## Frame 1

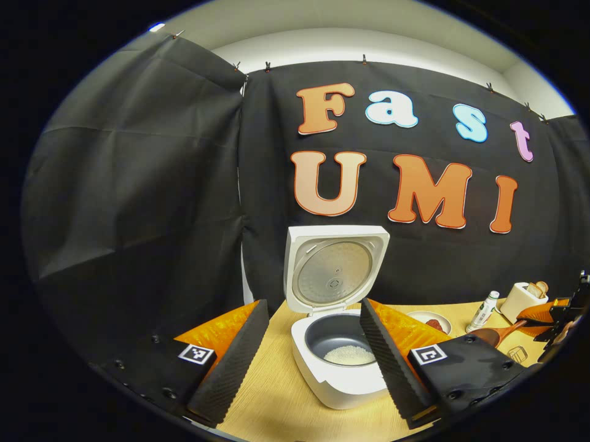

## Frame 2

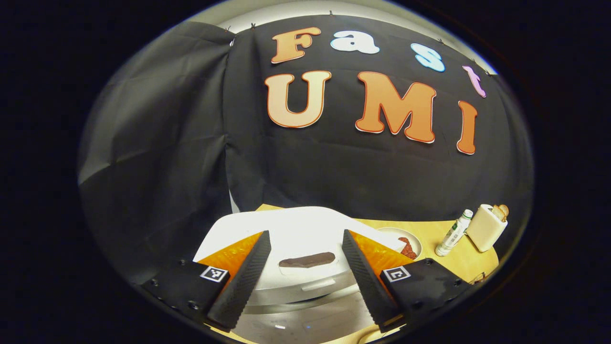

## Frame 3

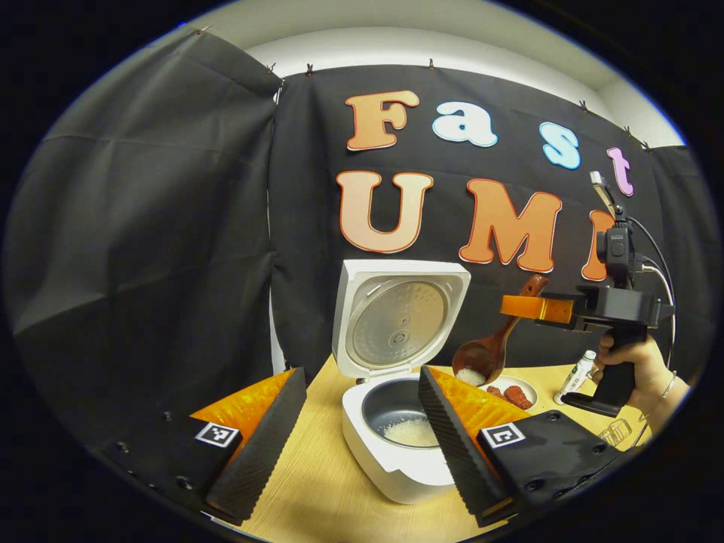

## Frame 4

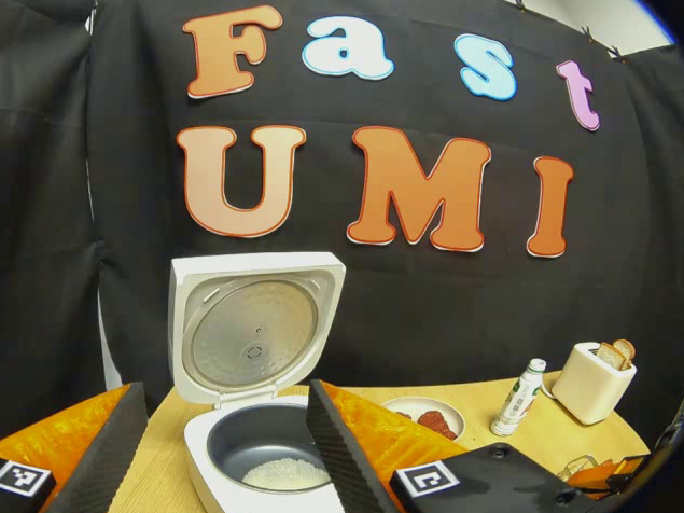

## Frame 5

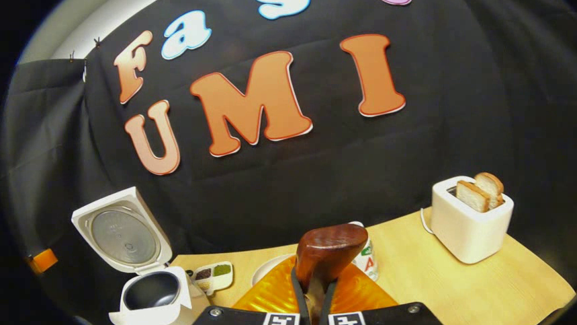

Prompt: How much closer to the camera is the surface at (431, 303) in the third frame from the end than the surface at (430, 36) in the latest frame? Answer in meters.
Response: 0.115 m

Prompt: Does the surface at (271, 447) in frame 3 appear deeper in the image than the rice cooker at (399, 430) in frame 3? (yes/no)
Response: no

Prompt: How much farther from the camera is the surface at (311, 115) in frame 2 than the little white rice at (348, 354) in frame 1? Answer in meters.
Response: 0.235 m

